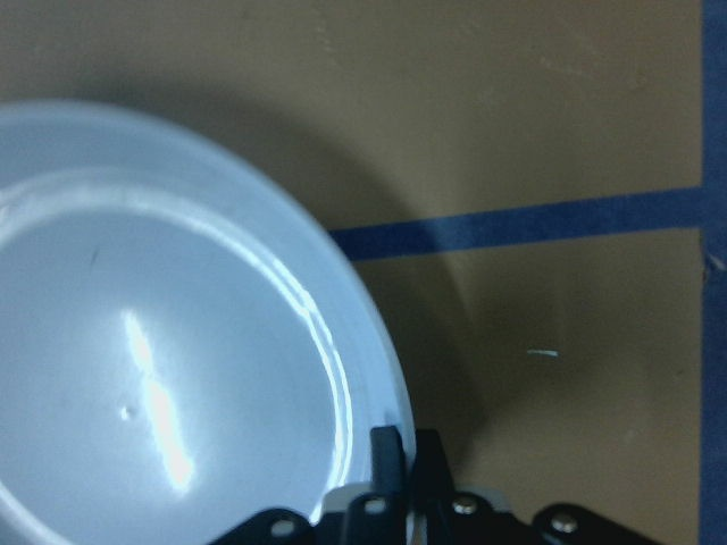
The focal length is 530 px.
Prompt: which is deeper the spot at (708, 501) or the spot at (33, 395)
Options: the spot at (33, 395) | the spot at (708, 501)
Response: the spot at (33, 395)

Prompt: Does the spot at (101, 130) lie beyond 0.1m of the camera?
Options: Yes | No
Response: Yes

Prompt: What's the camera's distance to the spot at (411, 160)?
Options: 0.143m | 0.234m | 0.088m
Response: 0.143m

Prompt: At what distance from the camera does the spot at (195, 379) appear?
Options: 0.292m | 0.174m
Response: 0.174m

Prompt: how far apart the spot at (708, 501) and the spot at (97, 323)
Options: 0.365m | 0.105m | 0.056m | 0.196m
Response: 0.196m

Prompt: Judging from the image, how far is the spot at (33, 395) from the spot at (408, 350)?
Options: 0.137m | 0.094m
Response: 0.137m

